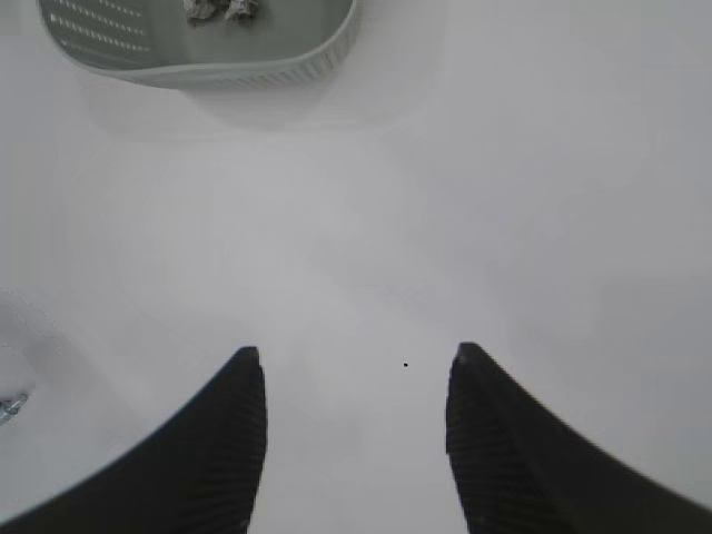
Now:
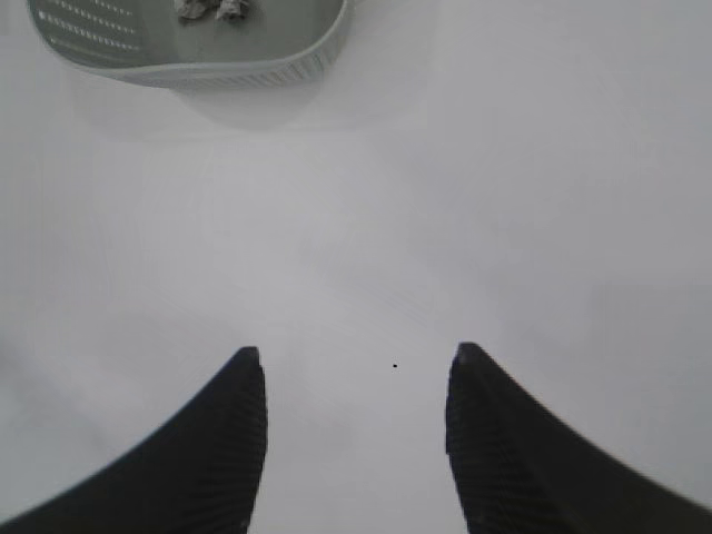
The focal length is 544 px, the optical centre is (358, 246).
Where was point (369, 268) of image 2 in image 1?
[379, 268]
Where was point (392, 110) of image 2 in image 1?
[401, 109]
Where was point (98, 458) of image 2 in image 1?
[110, 458]
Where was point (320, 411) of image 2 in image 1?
[331, 410]
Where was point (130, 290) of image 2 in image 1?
[141, 291]
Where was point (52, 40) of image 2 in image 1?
[63, 42]
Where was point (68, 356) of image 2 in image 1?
[79, 356]
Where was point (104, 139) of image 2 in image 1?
[114, 140]
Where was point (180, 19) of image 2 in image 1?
[190, 20]
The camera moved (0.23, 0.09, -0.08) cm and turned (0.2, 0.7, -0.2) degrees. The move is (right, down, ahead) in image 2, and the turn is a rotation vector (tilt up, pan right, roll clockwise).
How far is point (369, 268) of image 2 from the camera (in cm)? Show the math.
Same point in image 1: (379, 268)
Lens distortion: small
With the camera's turn undone = (379, 268) rotated by (-0.2, -0.7, 0.2) degrees = (372, 270)
Parallax in x = 372 − 369 = 3 px, too small to triangulate
Depth ≈ 33.9 cm
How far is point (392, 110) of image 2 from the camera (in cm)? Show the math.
Same point in image 1: (401, 109)
Lens distortion: small
With the camera's turn undone = (401, 109) rotated by (-0.2, -0.7, 0.2) degrees = (395, 111)
Parallax in x = 395 − 392 = 3 px, too small to triangulate
Depth ≈ 33.2 cm
